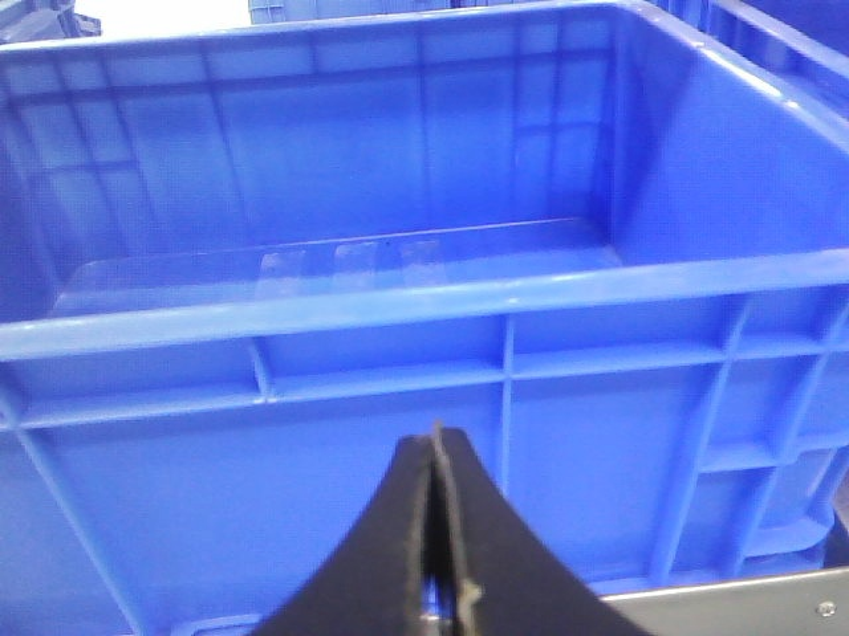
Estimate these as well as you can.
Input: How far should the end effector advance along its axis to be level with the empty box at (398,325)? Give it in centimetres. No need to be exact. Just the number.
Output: 6
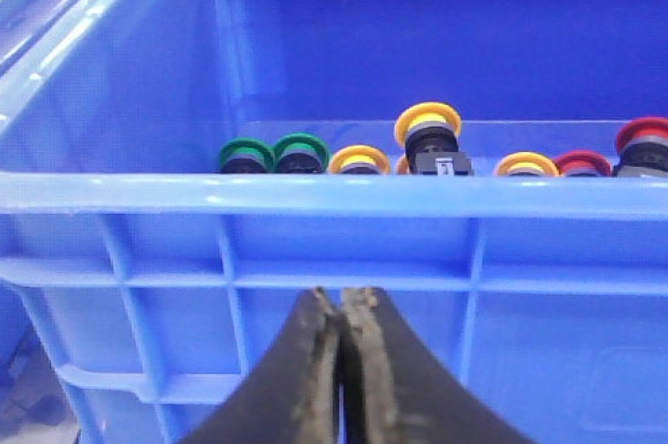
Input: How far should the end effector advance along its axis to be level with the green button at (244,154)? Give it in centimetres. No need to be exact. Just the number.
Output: 29
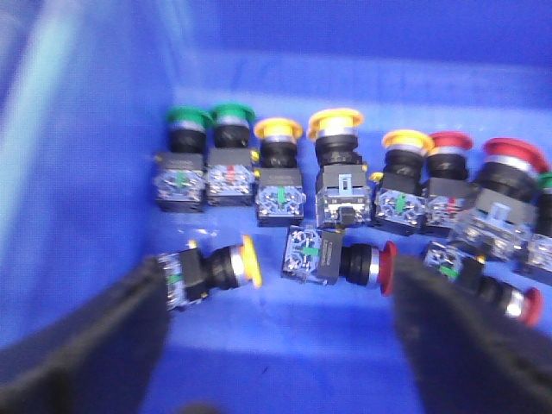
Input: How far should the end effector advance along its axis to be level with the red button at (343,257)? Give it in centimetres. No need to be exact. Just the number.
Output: 15
